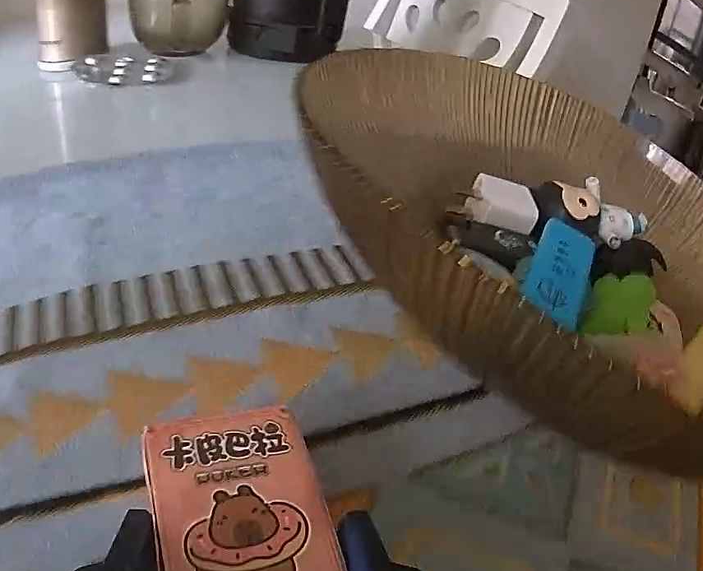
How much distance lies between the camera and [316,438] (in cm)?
14.6

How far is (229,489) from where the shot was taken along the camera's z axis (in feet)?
0.342

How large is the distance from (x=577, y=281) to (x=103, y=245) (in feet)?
0.622

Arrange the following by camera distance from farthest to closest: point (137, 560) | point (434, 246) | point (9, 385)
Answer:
1. point (9, 385)
2. point (434, 246)
3. point (137, 560)

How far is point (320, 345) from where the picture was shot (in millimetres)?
176

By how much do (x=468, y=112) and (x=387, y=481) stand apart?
21.9 cm

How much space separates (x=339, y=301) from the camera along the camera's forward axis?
19.5cm

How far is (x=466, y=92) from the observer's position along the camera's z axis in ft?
0.908

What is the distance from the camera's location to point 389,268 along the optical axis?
0.136 meters

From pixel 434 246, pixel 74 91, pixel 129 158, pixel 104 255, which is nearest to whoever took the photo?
pixel 434 246

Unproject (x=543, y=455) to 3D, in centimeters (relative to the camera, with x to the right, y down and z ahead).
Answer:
(7.0, 5.5, 16.2)

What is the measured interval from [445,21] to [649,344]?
69.0 cm

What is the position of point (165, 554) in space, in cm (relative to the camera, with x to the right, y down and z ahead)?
(-3.8, 5.6, 8.9)

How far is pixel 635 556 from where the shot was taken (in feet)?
0.454

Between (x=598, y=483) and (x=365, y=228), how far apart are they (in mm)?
122

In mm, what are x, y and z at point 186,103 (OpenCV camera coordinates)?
(-110, -135, 333)

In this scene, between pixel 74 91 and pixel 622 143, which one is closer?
pixel 622 143

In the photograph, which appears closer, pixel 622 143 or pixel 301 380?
pixel 301 380

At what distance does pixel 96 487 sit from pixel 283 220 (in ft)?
0.480

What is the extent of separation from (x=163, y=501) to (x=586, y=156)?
0.292 m

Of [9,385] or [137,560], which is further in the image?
[9,385]

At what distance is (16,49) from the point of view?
0.442m

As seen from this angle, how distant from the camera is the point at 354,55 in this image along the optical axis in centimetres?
22.3
